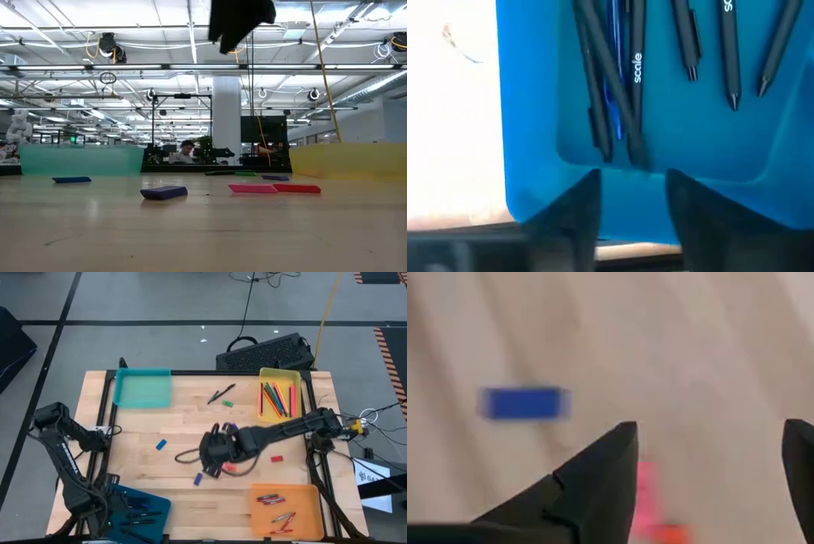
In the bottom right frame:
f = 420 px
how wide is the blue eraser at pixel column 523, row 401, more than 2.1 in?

No

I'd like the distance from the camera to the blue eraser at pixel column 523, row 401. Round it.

28 cm

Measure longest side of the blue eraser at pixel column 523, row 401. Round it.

6 cm

